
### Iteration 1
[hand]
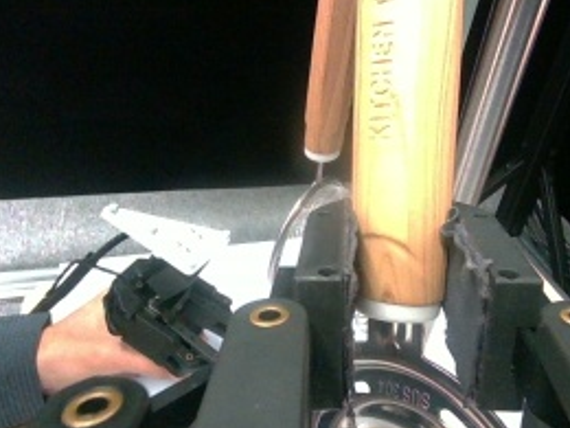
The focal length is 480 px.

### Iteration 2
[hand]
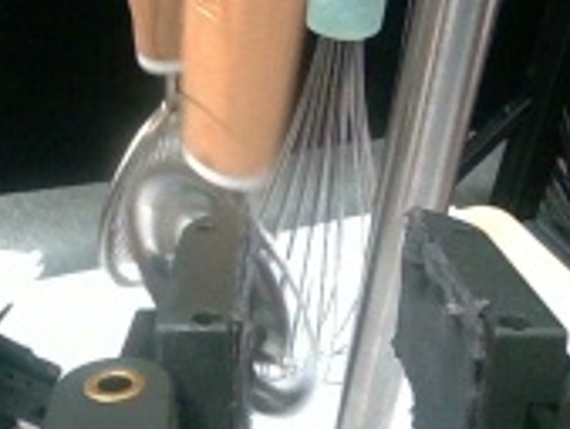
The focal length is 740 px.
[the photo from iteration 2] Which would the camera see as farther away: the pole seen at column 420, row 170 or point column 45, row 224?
Point column 45, row 224.
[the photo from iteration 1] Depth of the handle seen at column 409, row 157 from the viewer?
93 millimetres.
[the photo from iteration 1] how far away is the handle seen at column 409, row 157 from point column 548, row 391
50 millimetres.
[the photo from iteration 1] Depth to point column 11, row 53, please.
1118 millimetres.
